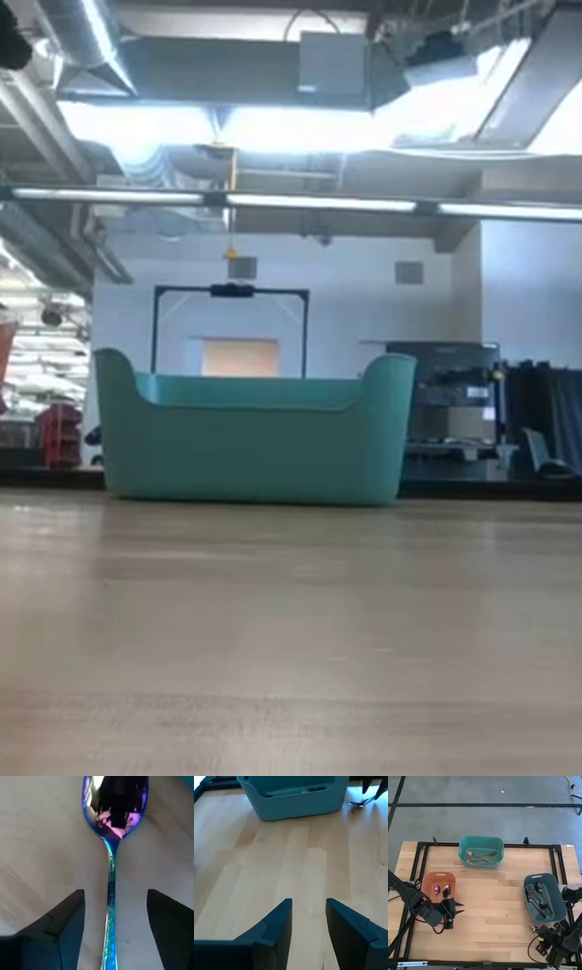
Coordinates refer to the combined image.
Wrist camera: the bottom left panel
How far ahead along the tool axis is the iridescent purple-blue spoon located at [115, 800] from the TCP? 1.0 centimetres.
